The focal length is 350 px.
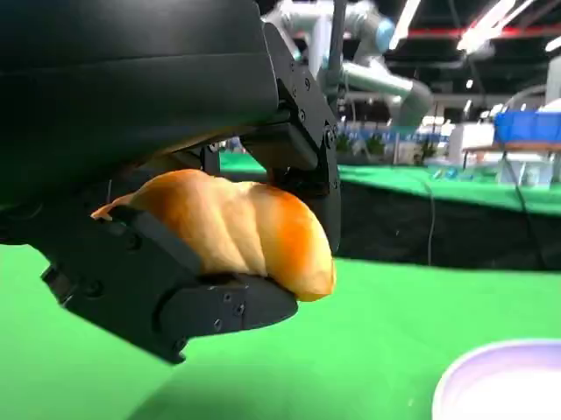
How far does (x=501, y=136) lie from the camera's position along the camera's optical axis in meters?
0.811

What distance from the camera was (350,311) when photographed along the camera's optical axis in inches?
12.42

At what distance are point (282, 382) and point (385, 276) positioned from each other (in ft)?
0.795

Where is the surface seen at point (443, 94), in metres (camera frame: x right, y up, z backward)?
(2.488, 1.848, -5.412)

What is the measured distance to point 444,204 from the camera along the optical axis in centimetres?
71.1

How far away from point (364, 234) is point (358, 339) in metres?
0.491

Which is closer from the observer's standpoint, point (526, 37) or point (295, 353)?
point (295, 353)

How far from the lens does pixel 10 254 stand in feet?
1.518

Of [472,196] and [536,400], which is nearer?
[536,400]

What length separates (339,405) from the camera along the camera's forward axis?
18.8cm

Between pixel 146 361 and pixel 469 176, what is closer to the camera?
pixel 146 361

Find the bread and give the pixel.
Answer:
(237,227)

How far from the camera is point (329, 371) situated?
0.220 metres

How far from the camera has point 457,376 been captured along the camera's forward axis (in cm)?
18.6

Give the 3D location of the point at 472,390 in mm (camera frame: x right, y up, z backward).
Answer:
(103, -99, -187)

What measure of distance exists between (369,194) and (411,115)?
750 mm

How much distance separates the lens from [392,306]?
1.075 feet

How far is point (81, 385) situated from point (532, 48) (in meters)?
6.807
